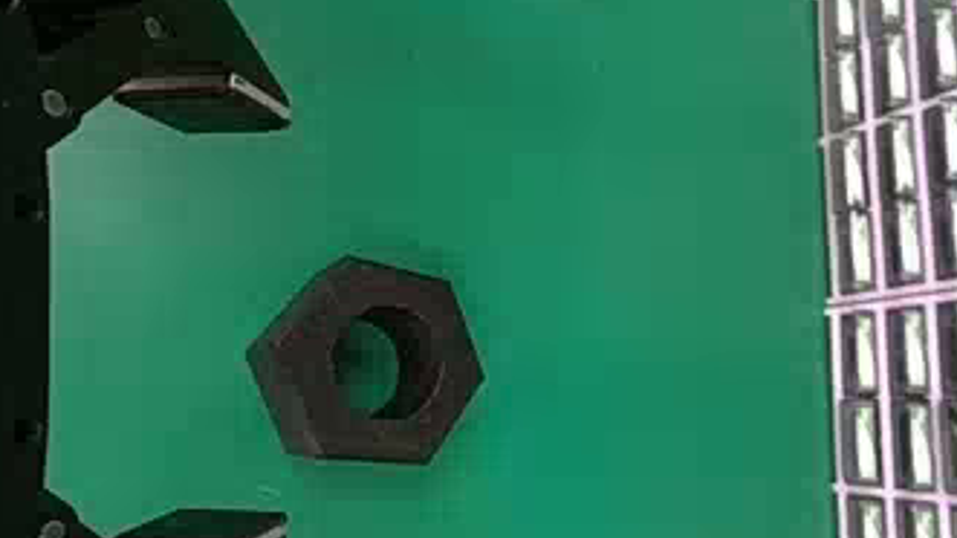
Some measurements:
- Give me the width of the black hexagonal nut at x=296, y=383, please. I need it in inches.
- About 3.9 in across.
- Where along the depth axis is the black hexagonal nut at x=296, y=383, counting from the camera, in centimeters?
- 24.8 cm from the camera.
